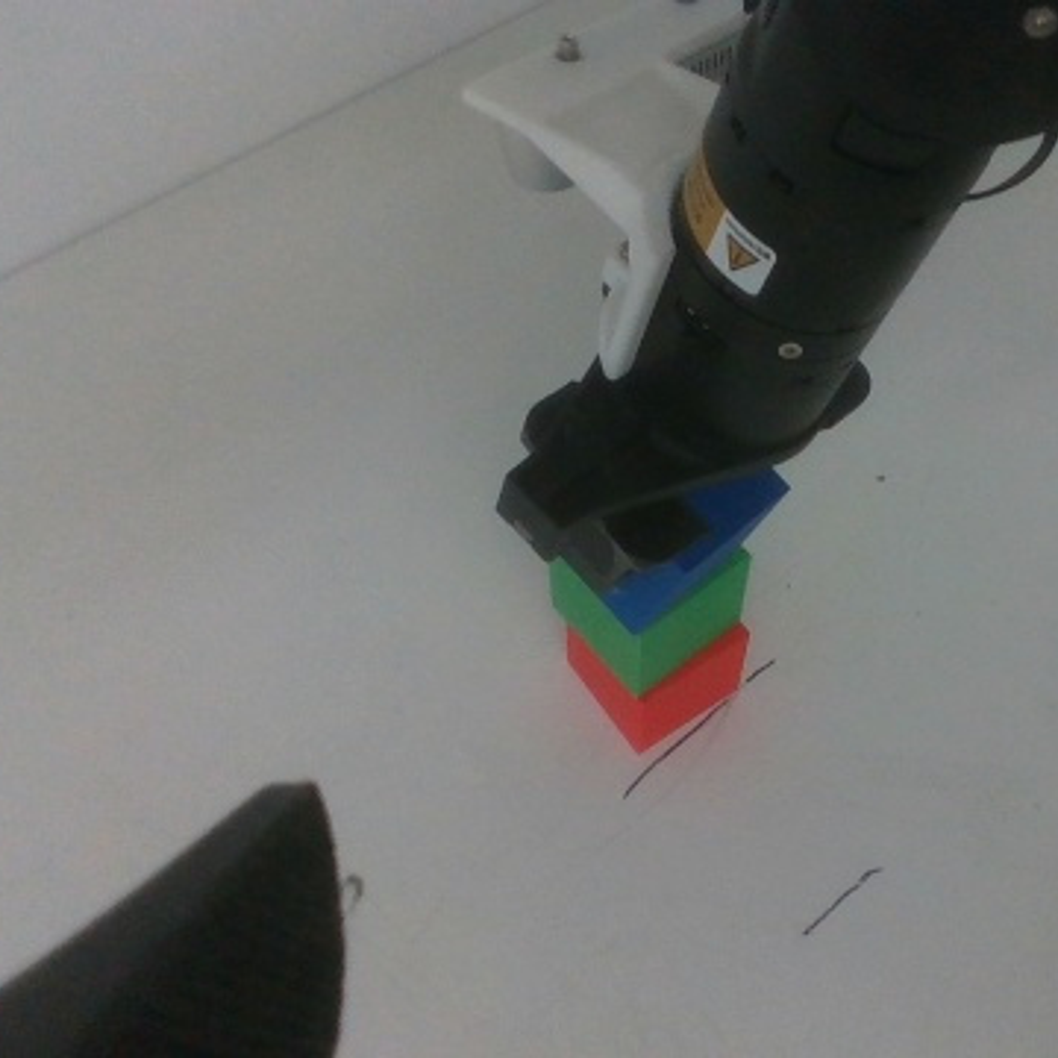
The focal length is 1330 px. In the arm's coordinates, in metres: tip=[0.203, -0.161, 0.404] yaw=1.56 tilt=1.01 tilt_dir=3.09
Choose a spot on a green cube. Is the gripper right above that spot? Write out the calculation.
Green cube: pixel (645, 656)
Where the gripper would land: below the image
Error right in the image ~ -0.013 m
Error up in the image ~ 0.177 m
Image right, in the arm's axes = (cos(yaw), sin(yaw)) = (cos(1.56), sin(1.56)) = (0.011, 1.000)
Image up, in the arm's axes = (-sin(yaw), cos(yaw)) = (-1.000, 0.011)
Move = error right * image right + error up * image up = -0.013 * (0.011, 1.000) + 0.177 * (-1.000, 0.011) = (-0.177, -0.011) m
New position = tip + move = (0.203, -0.161) + (-0.177, -0.011) = (0.026, -0.172) m
Distance to move = sqrt((-0.177)**2 + (-0.011)**2) = 0.177 m
Lined up (within 0.02 m)? 0.177 >= 0.02, so no
